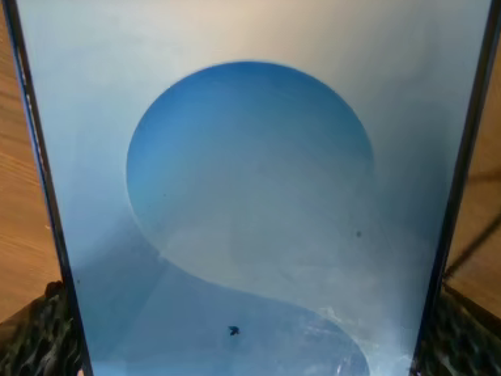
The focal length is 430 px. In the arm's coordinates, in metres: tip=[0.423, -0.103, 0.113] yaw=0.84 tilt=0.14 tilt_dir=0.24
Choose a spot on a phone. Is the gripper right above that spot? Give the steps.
Phone: pixel (255, 55)
Going straight down, the gripper lands at: (250, 307)
Gap right in the image ≈ 0.002 m
Gap up in the image ≈ 0.057 m
Image right, in the arm's axes = (cos(yaw), sin(yaw)) = (cos(0.84), sin(0.84)) = (0.667, 0.745)
Image up, in the arm's axes = (-sin(yaw), cos(yaw)) = (-0.745, 0.667)
Move = gap right × image right + gap up × image up = 0.002 × (0.667, 0.745) + 0.057 × (-0.745, 0.667) = (-0.041, 0.040) m
Goal = tip + move = (0.423, -0.103) + (-0.041, 0.040) = (0.382, -0.063) m
Distance to move = √((-0.041)² + 0.040²) = 0.057 m
Lined up (within 0.02 m)? 0.057 ≥ 0.02, so no
